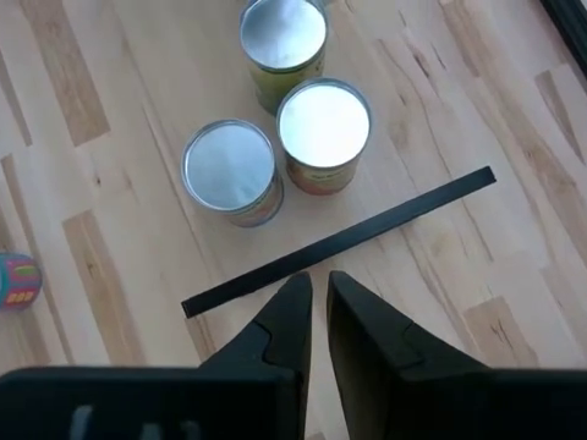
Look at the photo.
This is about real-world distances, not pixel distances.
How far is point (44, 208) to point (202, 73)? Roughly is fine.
23 centimetres.
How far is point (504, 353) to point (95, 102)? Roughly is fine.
51 centimetres.
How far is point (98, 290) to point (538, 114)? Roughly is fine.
50 centimetres.
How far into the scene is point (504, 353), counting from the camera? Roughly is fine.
39 centimetres.
